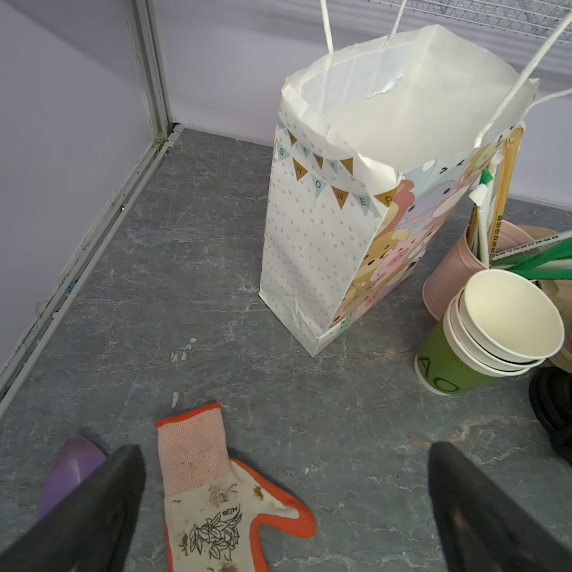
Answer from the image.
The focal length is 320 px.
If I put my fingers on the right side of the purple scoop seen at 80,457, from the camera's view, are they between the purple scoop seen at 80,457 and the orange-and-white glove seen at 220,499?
yes
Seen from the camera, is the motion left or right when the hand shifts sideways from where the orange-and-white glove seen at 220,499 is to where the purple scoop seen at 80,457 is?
left
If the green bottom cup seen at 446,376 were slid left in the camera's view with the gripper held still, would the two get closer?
yes
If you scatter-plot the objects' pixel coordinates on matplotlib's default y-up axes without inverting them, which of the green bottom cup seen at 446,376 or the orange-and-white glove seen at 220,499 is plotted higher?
the orange-and-white glove
